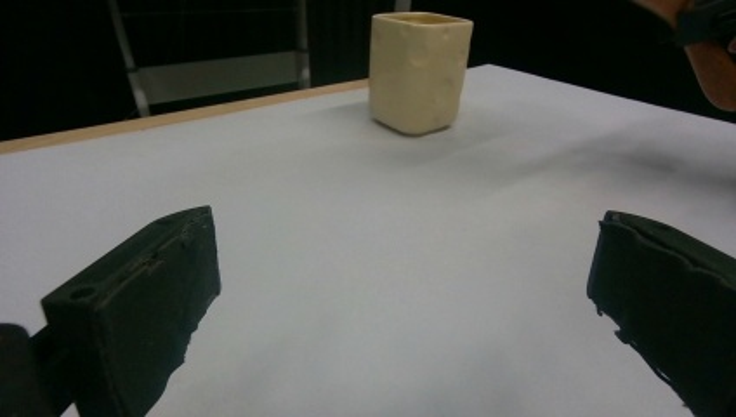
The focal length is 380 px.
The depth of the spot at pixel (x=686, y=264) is 67 mm.
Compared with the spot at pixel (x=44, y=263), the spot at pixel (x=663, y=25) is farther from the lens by 55 mm.
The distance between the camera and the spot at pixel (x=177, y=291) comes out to 75 mm.
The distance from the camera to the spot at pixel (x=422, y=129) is 400 mm.
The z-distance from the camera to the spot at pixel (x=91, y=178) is 308 mm.
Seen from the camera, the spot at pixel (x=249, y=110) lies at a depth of 456 mm.
